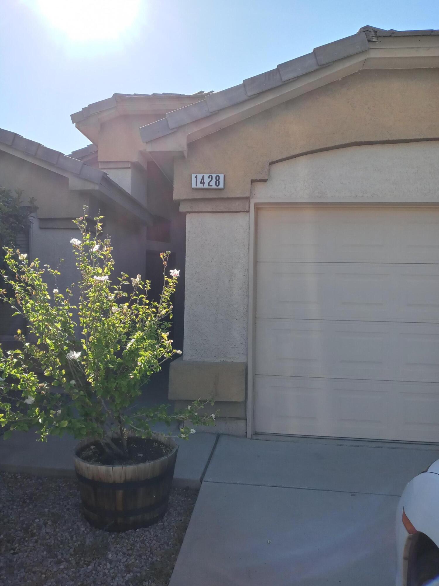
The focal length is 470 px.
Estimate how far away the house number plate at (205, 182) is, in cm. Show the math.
Edges: (191, 181), (224, 181)
Actual size ≈ 29.6 cm
Size in the image = 224 − 191 = 33 px
Depth = focal length × actual size ÷ size in the image = 470 × 29.6 ÷ 33 = 421.6 cm
